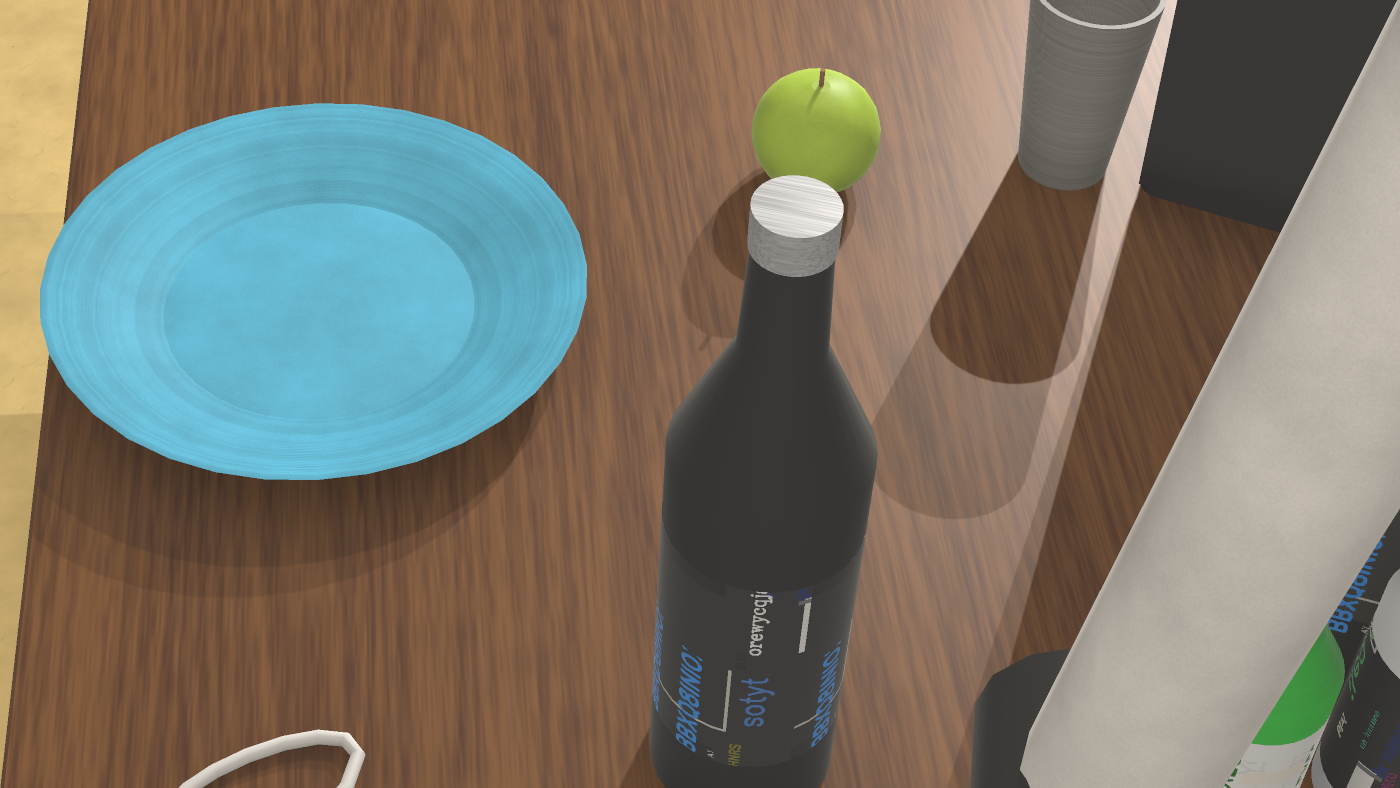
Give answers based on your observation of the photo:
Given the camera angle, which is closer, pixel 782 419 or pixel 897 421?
pixel 782 419

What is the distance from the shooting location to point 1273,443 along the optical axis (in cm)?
58.2

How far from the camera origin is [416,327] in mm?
1106

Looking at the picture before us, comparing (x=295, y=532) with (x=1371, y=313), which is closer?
(x=1371, y=313)

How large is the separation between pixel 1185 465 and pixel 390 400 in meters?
0.532

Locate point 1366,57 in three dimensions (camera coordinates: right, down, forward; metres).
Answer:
(0.307, -0.155, 1.054)

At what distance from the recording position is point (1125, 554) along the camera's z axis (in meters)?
0.660

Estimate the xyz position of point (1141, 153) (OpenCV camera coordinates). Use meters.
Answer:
(0.237, -0.129, 1.227)

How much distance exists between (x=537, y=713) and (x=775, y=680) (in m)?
0.142

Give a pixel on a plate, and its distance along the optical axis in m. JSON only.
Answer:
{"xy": [313, 291], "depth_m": 1.119}

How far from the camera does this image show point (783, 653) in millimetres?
847

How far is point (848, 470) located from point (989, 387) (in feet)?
1.048

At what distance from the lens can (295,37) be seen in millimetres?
1261

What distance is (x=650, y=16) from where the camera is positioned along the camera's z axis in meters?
1.289

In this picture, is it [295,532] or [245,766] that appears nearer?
[245,766]

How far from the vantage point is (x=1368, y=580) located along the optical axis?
0.927 m

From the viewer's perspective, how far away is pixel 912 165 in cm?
121.2

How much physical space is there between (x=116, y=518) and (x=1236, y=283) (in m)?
0.561
